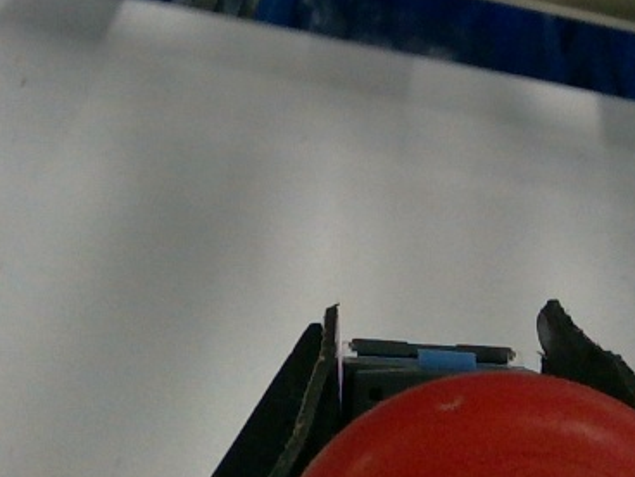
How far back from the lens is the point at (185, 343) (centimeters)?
28.7 cm
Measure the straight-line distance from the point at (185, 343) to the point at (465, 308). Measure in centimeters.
12.0 cm
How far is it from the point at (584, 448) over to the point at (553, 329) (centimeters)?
3.2 cm
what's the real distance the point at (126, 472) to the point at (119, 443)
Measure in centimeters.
1.1 cm
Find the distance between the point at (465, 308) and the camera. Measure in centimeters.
30.6 cm
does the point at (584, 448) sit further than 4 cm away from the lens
yes
